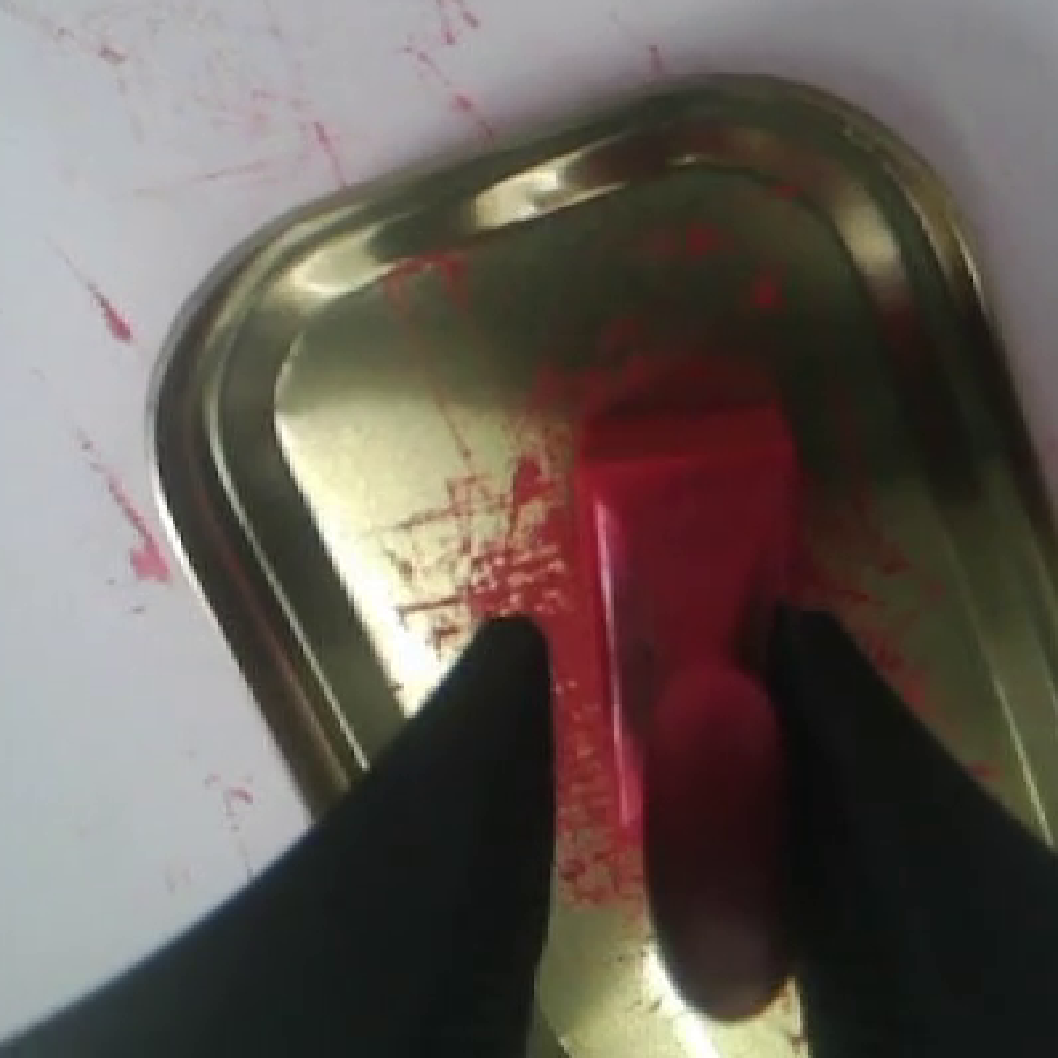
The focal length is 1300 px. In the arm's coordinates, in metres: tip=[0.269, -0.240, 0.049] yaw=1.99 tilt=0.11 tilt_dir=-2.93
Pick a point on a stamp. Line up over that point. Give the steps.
Stamp: at (684, 514)
Spot straight below the gripper: (656, 708)
Gap right in the image ≈ 0.003 m
Gap up in the image ≈ 0.016 m
Image right, in the arm's axes = (cos(yaw), sin(yaw)) = (cos(1.99), sin(1.99)) = (-0.407, 0.913)
Image up, in the arm's axes = (-sin(yaw), cos(yaw)) = (-0.913, -0.407)
Move = gap right * image right + gap up * image up = 0.003 * (-0.407, 0.913) + 0.016 * (-0.913, -0.407) = (-0.016, -0.004) m
New position = tip + move = (0.269, -0.240) + (-0.016, -0.004) = (0.253, -0.244) m
Length of the move = sqrt((-0.016)^2 + (-0.004)^2) = 0.016 m
Lined up to begin with (within 0.02 m)? 0.016 < 0.02, so yes
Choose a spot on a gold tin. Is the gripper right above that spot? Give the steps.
Gold tin: at (219, 447)
Spot straight below the gripper: (656, 708)
Gap right in the image ≈ -0.045 m
Gap up in the image ≈ 0.017 m
Image right, in the arm's axes = (cos(yaw), sin(yaw)) = (cos(1.99), sin(1.99)) = (-0.407, 0.913)
Image up, in the arm's axes = (-sin(yaw), cos(yaw)) = (-0.913, -0.407)
Move = gap right * image right + gap up * image up = -0.045 * (-0.407, 0.913) + 0.017 * (-0.913, -0.407) = (0.003, -0.048) m
New position = tip + move = (0.269, -0.240) + (0.003, -0.048) = (0.272, -0.288) m
Length of the move = sqrt(0.003^2 + (-0.048)^2) = 0.048 m
Lined up (within 0.02 m)? 0.048 >= 0.02, so no
